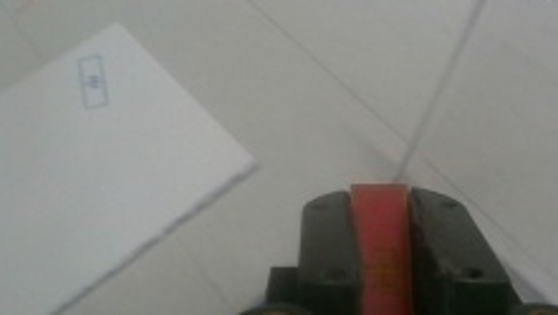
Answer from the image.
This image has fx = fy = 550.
What's the camera depth reading for the spot at pixel (x=279, y=160)? Answer in a sentence.
Answer: The spot at pixel (x=279, y=160) sits about 214mm away.
I need to know: is the spot at pixel (x=498, y=288) nearer the camera than the spot at pixel (x=478, y=195) is? Write 1 for yes and 0 for no.
Answer: 1
Depth to the spot at pixel (x=213, y=291), please. Answer in a sentence.
Answer: The depth is 188mm.
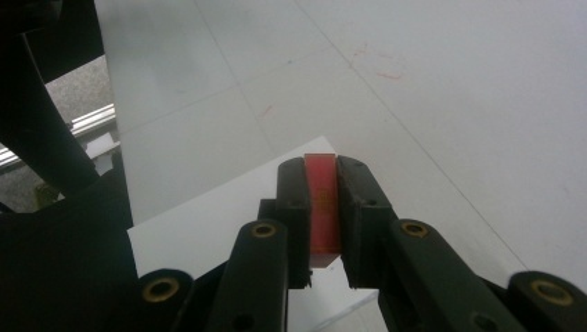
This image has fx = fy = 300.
What's the camera depth reading for the spot at pixel (x=471, y=18)? Answer in a sentence.
Answer: The spot at pixel (x=471, y=18) sits about 265mm away.
I need to know: is the spot at pixel (x=328, y=296) nearer the camera than the spot at pixel (x=40, y=126) is? Write 1 for yes and 0 for no.
Answer: 1
Depth to the spot at pixel (x=515, y=192), please. Answer in a sentence.
Answer: The depth is 180mm.
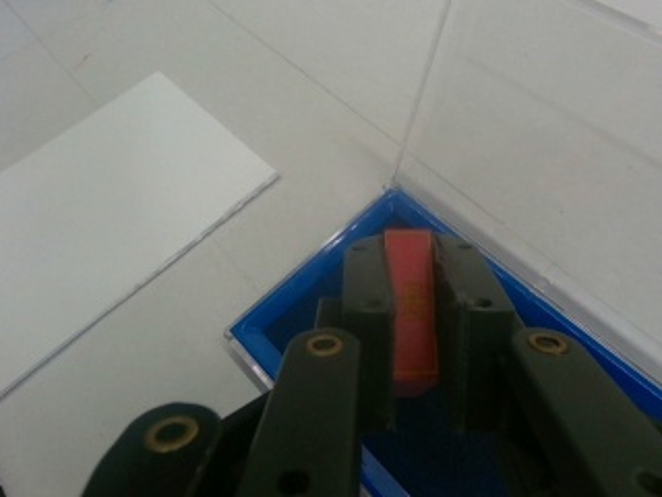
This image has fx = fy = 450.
What's the camera depth reading for the spot at pixel (x=162, y=48)? Answer in a sentence.
Answer: The spot at pixel (x=162, y=48) sits about 264mm away.
I need to know: is the spot at pixel (x=274, y=290) nearer the camera than the spot at pixel (x=313, y=32) is? Write 1 for yes and 0 for no.
Answer: 1
Depth to the spot at pixel (x=118, y=203), please. Answer in a sentence.
Answer: The depth is 212mm.
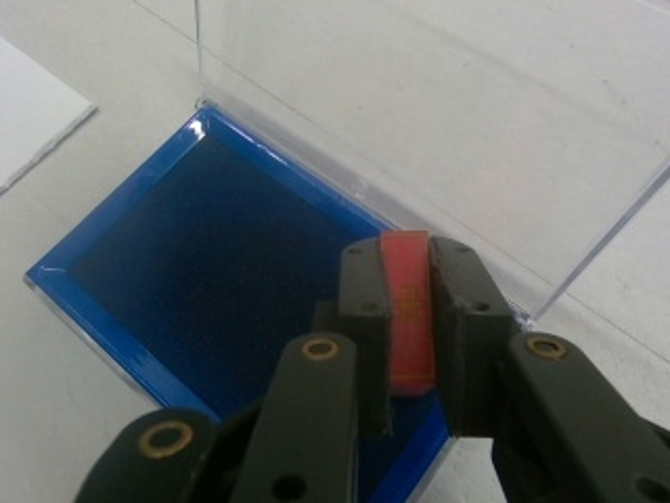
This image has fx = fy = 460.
What's the camera depth reading for the spot at pixel (x=325, y=116)? Answer in a sentence.
Answer: The spot at pixel (x=325, y=116) sits about 181mm away.
Depth to the spot at pixel (x=289, y=204), please. Answer in a sentence.
Answer: The depth is 150mm.
